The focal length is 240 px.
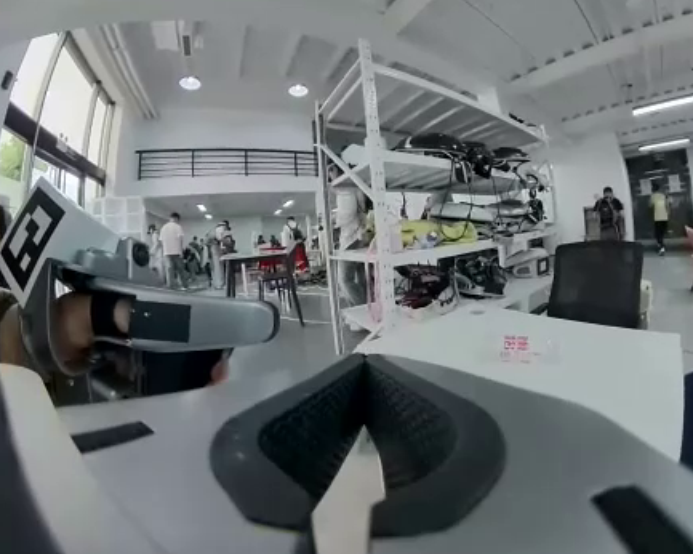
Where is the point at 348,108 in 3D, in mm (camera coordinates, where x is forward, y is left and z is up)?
(1175, 3, 963)

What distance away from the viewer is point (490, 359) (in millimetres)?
598

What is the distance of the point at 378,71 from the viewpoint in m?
0.829

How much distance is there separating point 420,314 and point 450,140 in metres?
0.965

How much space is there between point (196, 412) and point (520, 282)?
2425mm

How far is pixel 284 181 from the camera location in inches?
268.85

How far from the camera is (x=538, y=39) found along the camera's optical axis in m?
1.224

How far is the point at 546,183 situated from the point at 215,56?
6678 millimetres

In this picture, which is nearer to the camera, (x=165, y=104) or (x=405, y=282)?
(x=405, y=282)

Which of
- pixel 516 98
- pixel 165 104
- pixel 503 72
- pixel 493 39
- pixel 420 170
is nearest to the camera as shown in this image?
pixel 420 170

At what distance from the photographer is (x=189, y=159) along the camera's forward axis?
18.916 ft

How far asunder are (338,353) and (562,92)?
14.178ft

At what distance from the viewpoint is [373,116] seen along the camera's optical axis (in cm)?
84.3

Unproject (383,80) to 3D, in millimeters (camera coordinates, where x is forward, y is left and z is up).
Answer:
(900, -164, 919)

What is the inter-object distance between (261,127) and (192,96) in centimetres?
227.1

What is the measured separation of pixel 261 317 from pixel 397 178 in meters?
1.376

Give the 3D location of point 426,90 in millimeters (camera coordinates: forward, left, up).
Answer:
(979, -410, 959)

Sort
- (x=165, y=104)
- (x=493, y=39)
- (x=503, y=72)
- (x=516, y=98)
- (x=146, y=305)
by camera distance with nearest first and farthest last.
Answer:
(x=146, y=305) < (x=493, y=39) < (x=503, y=72) < (x=516, y=98) < (x=165, y=104)

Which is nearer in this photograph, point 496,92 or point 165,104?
point 496,92

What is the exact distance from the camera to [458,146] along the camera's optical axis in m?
1.109

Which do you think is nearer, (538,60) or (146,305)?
(146,305)

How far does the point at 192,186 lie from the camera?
234.16 inches

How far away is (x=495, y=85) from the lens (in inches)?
76.12
